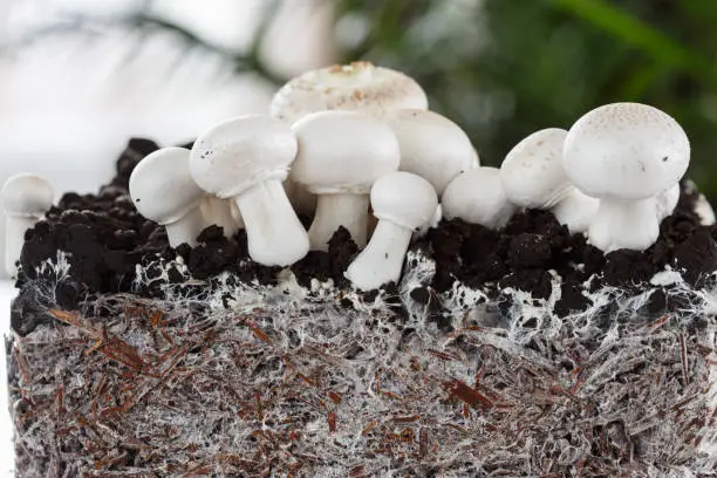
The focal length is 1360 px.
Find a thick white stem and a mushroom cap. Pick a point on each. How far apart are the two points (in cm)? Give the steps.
Thick white stem: pixel (272, 225), depth ≈ 50.4 cm
Mushroom cap: pixel (347, 91), depth ≈ 58.5 cm
Difference in the image plane ≈ 6.4 cm
Depth difference = 58.5 - 50.4 = 8.1 cm
Distance = √(difference in the image plane² + depth difference²) = √(6.4² + 8.1²) = 10.3 cm
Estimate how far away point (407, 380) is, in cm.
49.8
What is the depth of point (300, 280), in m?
0.506
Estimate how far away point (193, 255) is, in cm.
50.9
